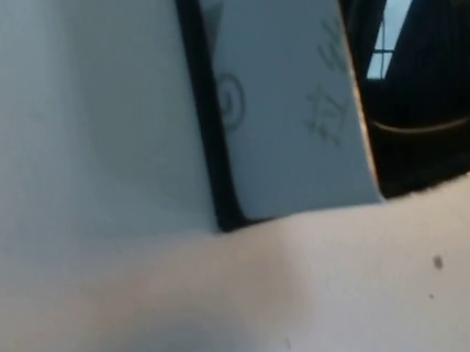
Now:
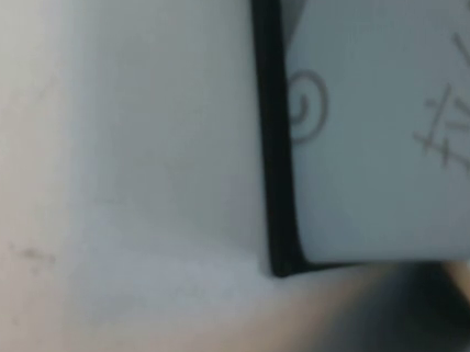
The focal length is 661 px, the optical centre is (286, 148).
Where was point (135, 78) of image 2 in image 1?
[94, 75]
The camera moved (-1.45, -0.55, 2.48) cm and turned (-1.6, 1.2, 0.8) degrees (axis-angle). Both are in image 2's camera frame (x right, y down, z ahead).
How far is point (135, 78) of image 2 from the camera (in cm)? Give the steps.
Match in image 1: (94, 75)
Lens distortion: small
Corrected for the turn = (94, 75) rotated by (1.6, -1.2, -0.8) degrees = (77, 59)
Shift in x = 77 − 135 = -58 px
Pixels from centre = 77 − 286 = -209 px
Depth = (focal length × move right − pixels from centre × move ahead) / shift = (661 × (-1.45) − (-209) × 2.48) / (-58) = (-958.45 − (-518.32)) / (-58) = -440.13 / (-58) = 7.6 cm
